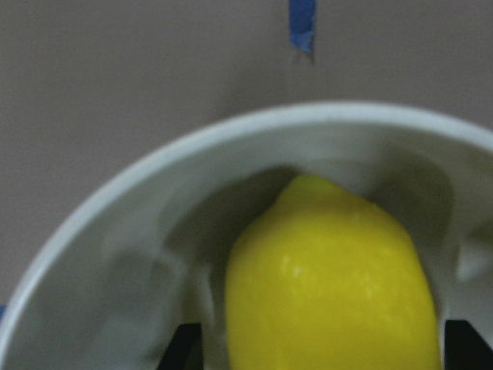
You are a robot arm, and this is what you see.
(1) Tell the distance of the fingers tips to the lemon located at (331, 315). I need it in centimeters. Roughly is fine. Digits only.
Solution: 6
